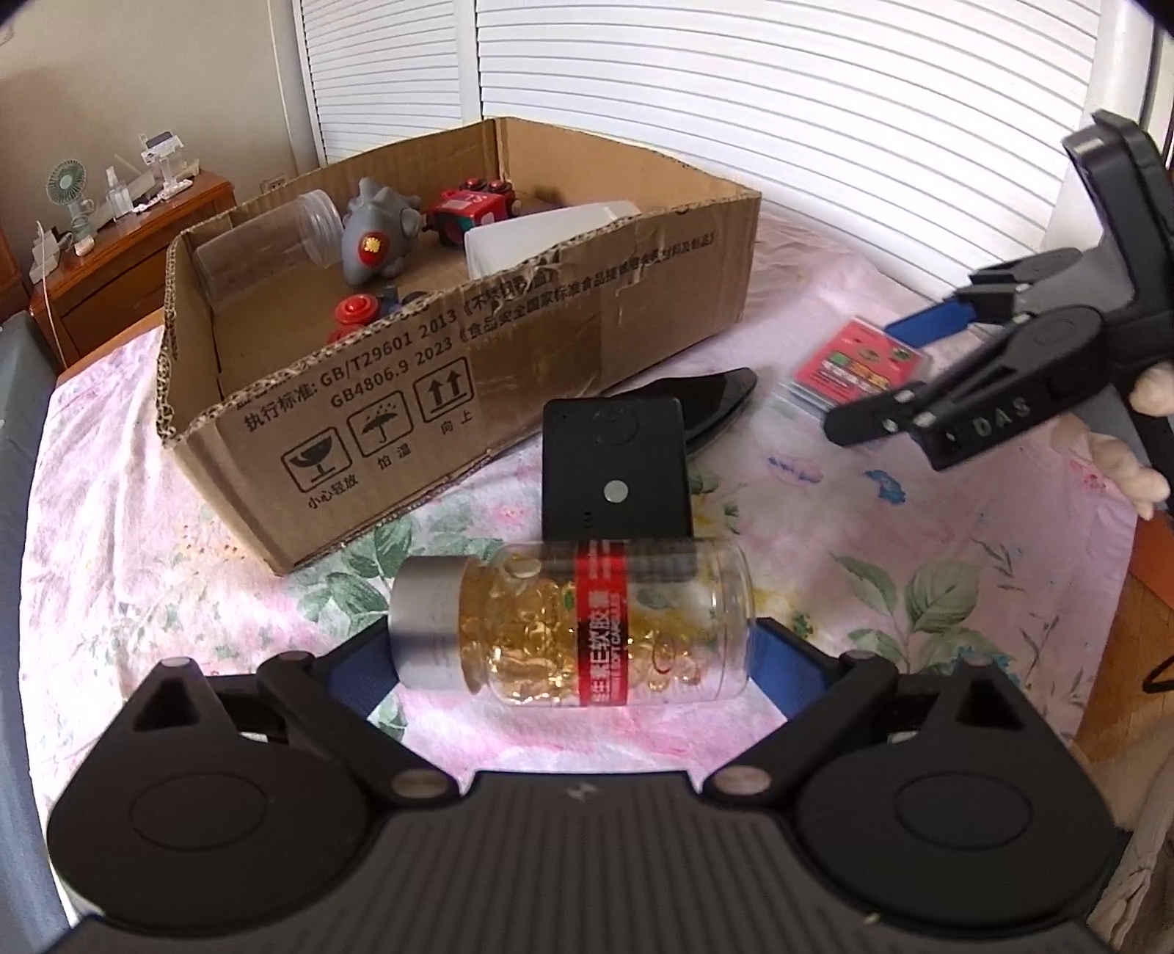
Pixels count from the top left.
Horizontal centring check: should the cardboard box at pixel (x=307, y=442) move left or right, with the camera held still?
Right
Taking the jar at pixel (x=601, y=621) as the fixed target, in which direction, right or left, must the cardboard box at pixel (x=307, y=442) travel within the frame?
Right
To place the cardboard box at pixel (x=307, y=442) at the red toy car at pixel (x=478, y=203), would a person move it down or up in the picture?
Up
Would getting the red toy car at pixel (x=478, y=203) to the cardboard box at pixel (x=307, y=442) involve moving it closer to the camera or farther from the camera?
Closer
If the jar at pixel (x=601, y=621) is the reference, is the red toy car at pixel (x=478, y=203) farther from the camera or closer?
Farther
Where is the cardboard box at pixel (x=307, y=442) vertically in the frame compared to the jar at pixel (x=601, y=621), up or down?
Up
Is the jar at pixel (x=601, y=621) too wide to go between the gripper's fingers at their full opening of 2 cm? Yes or no?
Yes
